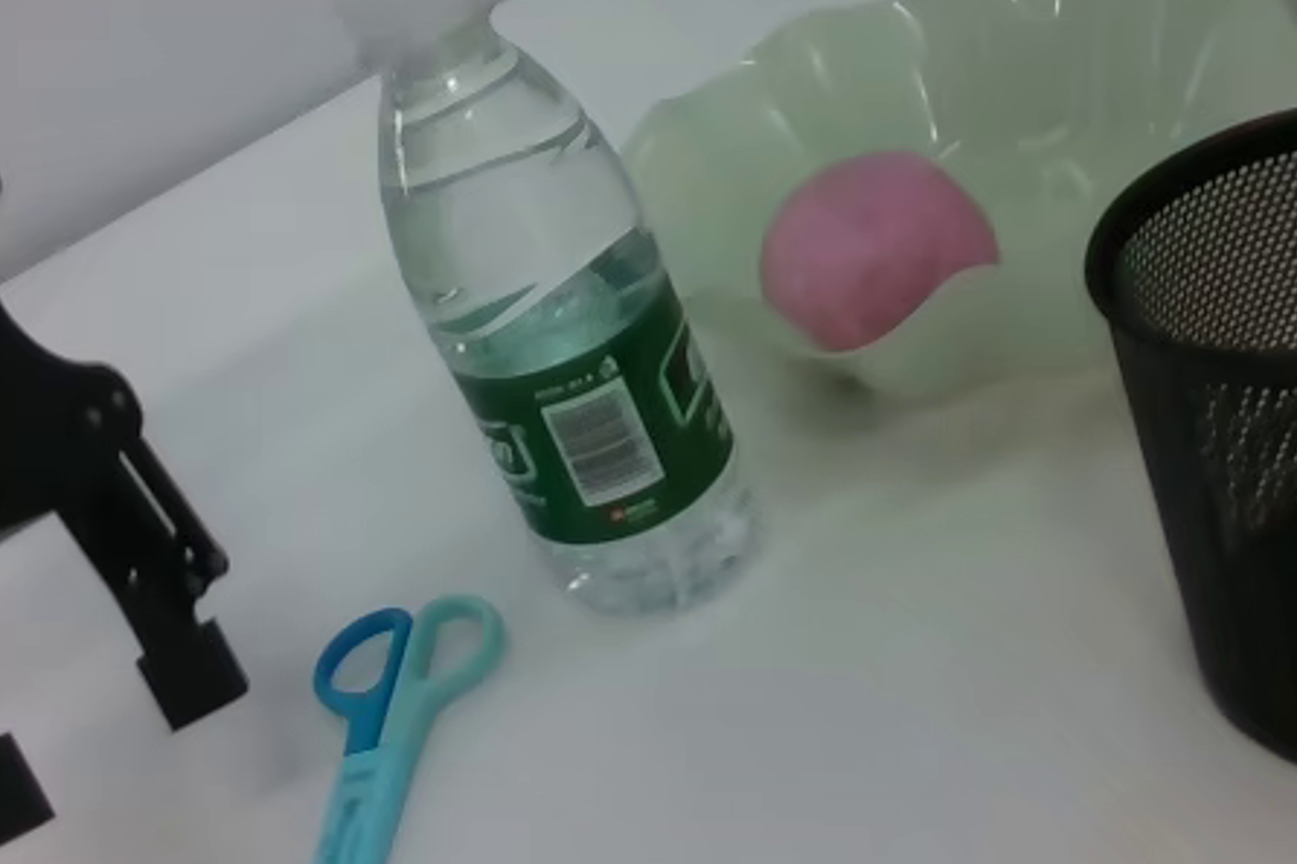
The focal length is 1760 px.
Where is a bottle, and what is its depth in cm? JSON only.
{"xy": [530, 269], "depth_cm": 40.2}
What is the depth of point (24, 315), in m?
0.783
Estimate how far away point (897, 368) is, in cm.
45.3
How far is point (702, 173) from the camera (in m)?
0.575
